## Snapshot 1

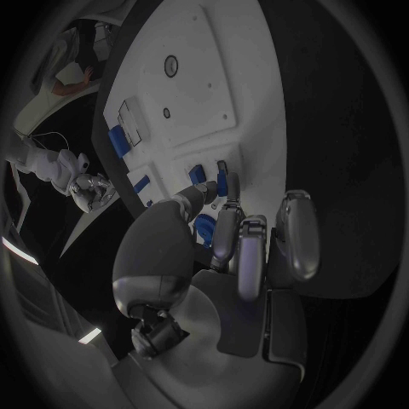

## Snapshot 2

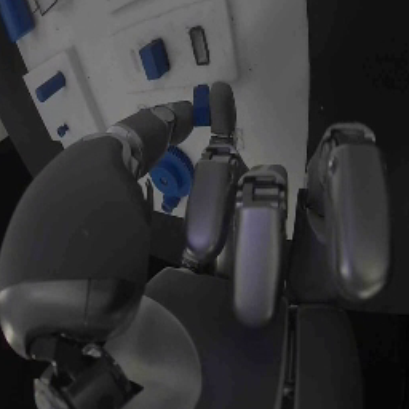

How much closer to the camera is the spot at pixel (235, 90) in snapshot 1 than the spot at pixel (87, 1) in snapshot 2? 5 cm
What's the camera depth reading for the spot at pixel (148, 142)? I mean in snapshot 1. 20 cm
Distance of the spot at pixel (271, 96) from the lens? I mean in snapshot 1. 8 cm
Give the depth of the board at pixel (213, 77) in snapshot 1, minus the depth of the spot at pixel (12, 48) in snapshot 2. -15 cm
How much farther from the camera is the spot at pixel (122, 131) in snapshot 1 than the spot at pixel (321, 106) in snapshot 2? 6 cm
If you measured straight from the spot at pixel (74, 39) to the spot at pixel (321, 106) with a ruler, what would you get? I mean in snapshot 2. 25 cm
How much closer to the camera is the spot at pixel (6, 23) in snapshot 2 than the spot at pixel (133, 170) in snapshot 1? 13 cm
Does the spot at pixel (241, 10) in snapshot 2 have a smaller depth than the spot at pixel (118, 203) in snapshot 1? yes
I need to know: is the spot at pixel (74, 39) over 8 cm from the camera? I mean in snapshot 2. yes
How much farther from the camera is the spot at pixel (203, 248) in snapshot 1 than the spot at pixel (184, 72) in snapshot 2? 19 cm
